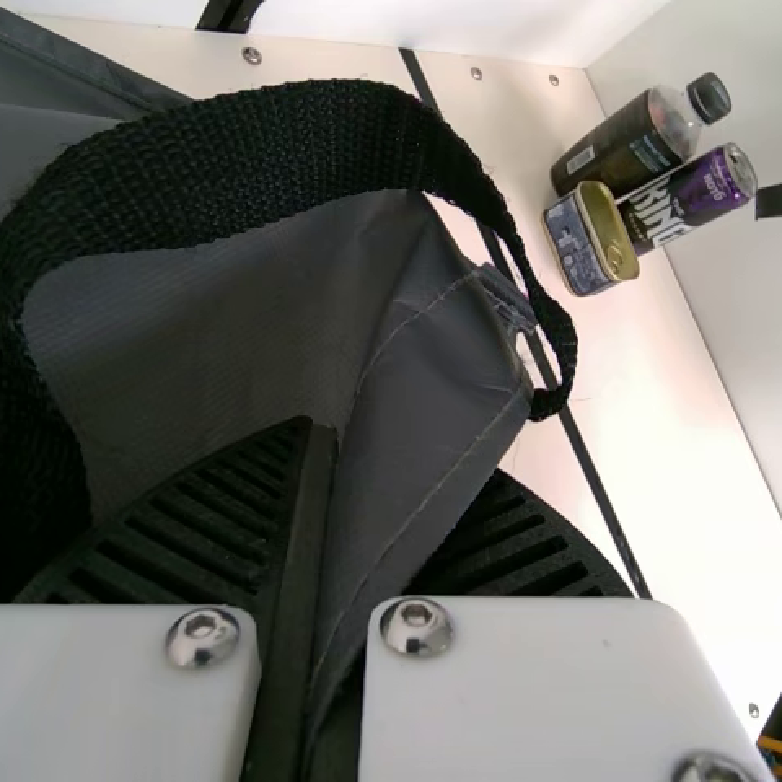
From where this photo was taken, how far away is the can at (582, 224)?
56.9 cm
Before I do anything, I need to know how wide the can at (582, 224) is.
6.6 cm
